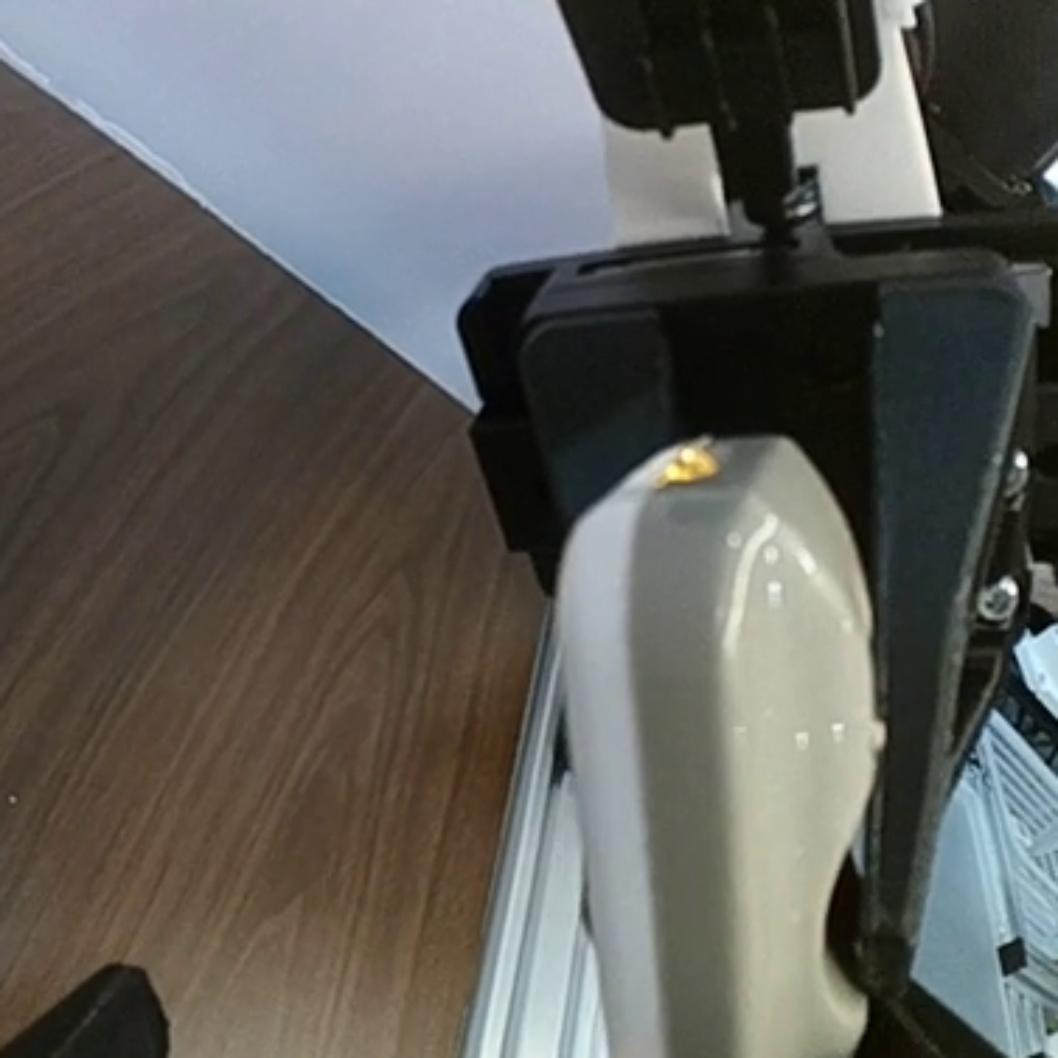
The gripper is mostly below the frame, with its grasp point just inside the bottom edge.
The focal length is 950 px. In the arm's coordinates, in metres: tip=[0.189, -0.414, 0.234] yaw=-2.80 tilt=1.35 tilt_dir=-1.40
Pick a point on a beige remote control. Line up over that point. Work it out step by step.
Beige remote control: pixel (722, 764)
Where the gripper would land: (502, 1029)
Error right in the image ≈ -0.018 m, ignoring height (the point only appears right of the landing spot because of the viewpoint)
Error up in the image ≈ 0.000 m
Image right, in the arm's axes = (cos(yaw), sin(yaw)) = (cos(-2.80), sin(-2.80)) = (-0.942, -0.335)
Image up, in the arm's axes = (-sin(yaw), cos(yaw)) = (0.335, -0.942)
Move = error right × image right + error up × image up = -0.018 × (-0.942, -0.335) + 0.000 × (0.335, -0.942) = (0.017, 0.006) m
New position = tip + move = (0.189, -0.414) + (0.017, 0.006) = (0.206, -0.408) m
Length of the move = √(0.017² + 0.006²) = 0.018 m
Lined up before moving (within 0.02 m)? 0.018 < 0.02, so yes
